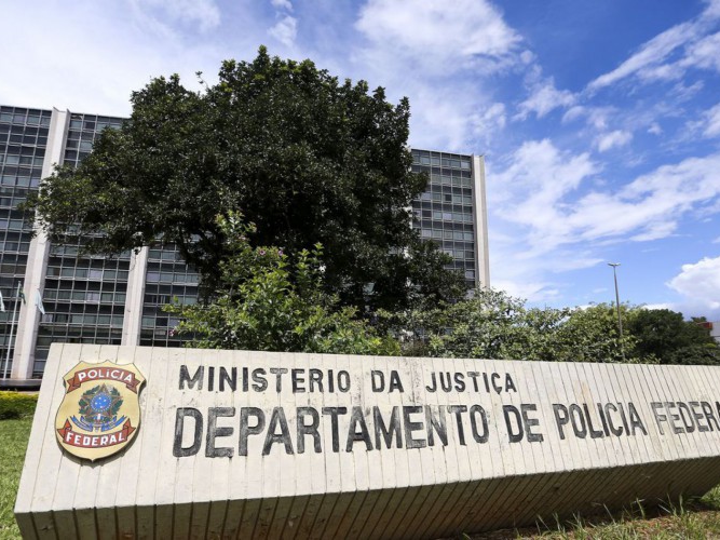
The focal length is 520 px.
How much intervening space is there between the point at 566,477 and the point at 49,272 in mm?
49723

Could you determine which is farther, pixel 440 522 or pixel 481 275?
pixel 481 275

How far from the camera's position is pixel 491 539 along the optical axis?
5.24 meters

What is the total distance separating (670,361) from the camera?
35.9m

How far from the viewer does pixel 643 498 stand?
6.27 m

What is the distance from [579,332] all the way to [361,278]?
282 inches

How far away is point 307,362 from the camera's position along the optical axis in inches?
197

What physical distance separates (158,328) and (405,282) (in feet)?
114

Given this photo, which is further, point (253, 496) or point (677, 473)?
point (677, 473)

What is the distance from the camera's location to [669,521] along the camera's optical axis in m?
5.90

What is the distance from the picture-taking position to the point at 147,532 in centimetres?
398

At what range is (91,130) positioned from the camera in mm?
48504

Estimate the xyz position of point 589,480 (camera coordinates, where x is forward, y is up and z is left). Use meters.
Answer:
(5.59, -2.23, -2.43)

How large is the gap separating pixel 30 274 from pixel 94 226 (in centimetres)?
3462

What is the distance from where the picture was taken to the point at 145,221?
15.2 meters

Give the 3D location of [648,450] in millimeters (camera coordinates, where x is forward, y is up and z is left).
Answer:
(5933, -2028, -3230)

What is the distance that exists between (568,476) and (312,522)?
272 centimetres

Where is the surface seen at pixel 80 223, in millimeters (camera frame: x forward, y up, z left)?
(17048, 1570, 9343)

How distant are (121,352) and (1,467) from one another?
6.62 metres

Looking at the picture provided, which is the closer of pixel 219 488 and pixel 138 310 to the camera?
pixel 219 488

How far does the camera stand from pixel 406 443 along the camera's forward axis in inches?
192

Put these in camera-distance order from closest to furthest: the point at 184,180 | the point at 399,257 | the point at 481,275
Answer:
1. the point at 184,180
2. the point at 399,257
3. the point at 481,275

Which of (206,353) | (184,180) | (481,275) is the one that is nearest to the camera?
(206,353)
